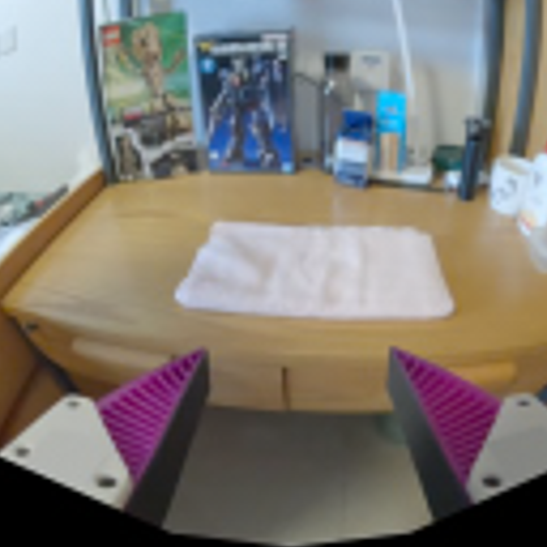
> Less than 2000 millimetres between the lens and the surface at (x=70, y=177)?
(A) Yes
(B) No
(A) Yes
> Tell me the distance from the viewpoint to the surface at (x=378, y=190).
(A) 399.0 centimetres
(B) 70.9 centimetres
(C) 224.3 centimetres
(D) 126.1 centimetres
(B) 70.9 centimetres
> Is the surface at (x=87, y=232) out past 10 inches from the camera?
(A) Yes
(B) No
(A) Yes
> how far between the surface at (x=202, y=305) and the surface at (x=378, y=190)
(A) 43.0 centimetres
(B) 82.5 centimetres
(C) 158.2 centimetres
(A) 43.0 centimetres
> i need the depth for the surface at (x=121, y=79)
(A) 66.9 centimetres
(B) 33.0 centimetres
(A) 66.9 centimetres
